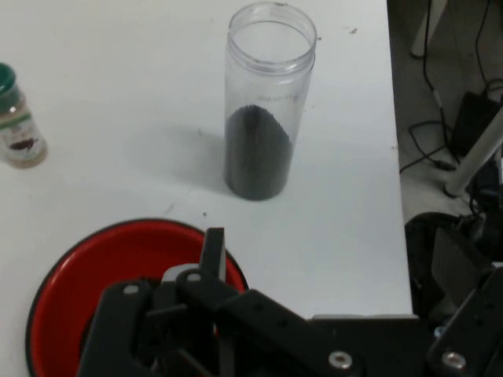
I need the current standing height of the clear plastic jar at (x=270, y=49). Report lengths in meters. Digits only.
0.18
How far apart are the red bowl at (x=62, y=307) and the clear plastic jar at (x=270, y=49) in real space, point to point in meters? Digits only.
0.24
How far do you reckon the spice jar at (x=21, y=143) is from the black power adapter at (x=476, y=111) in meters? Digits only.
1.09
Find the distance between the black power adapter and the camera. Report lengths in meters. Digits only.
1.20
